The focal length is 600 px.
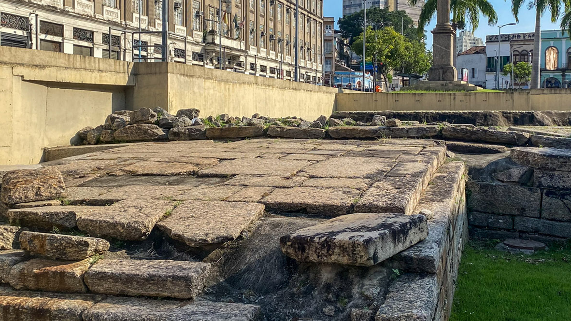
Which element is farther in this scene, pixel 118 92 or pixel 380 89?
pixel 380 89

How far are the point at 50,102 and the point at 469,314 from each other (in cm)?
840

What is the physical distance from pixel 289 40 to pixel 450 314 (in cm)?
5163

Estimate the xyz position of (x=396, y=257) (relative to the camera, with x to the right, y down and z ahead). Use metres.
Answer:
(0.70, 0.61, 3.74)

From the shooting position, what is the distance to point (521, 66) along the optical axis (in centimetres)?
5945

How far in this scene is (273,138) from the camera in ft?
34.0

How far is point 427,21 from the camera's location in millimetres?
30245

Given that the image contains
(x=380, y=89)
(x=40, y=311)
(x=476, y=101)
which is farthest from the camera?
(x=380, y=89)

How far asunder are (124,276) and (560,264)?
405 centimetres

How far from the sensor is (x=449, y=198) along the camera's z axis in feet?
17.7

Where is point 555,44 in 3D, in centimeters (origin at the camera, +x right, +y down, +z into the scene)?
(2773, -1190, 6008)

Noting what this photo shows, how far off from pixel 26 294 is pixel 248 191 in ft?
6.97

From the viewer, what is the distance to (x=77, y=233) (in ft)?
14.6

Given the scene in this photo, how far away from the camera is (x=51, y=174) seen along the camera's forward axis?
535 cm

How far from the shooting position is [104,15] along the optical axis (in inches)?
1218

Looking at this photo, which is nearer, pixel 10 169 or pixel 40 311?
pixel 40 311

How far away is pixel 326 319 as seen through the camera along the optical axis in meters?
3.45

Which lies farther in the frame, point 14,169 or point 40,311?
point 14,169

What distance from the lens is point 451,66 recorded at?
82.3ft

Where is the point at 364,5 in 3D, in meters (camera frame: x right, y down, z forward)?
(6.36, -12.54, 48.21)

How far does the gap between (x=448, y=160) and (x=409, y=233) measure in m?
4.45

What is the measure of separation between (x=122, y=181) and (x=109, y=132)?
4639 millimetres

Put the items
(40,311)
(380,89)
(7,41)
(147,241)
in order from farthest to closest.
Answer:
(380,89), (7,41), (147,241), (40,311)
